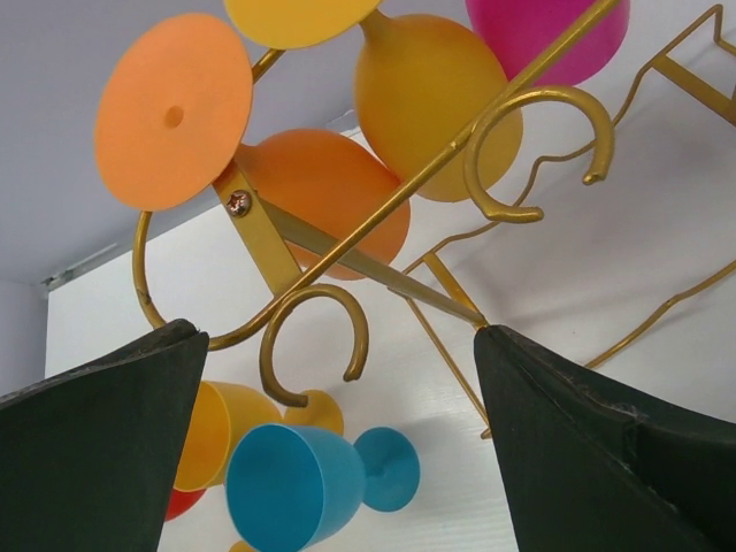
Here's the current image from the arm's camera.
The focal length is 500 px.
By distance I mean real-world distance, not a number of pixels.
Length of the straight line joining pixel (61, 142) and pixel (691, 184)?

62.3 cm

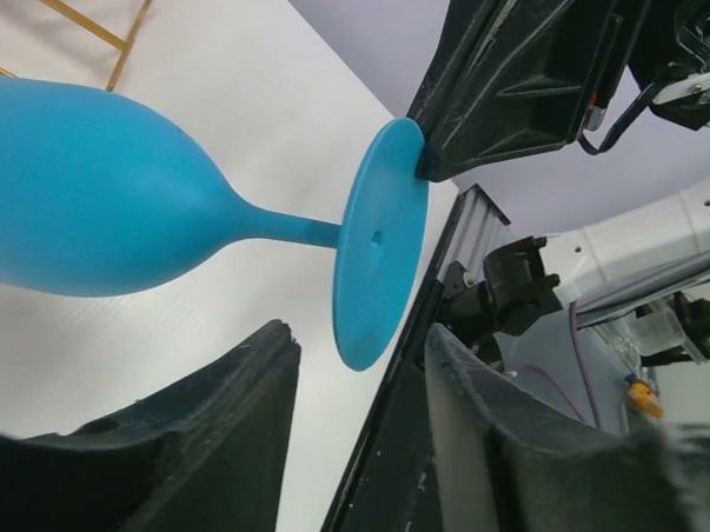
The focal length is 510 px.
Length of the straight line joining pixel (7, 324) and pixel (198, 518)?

32.3 cm

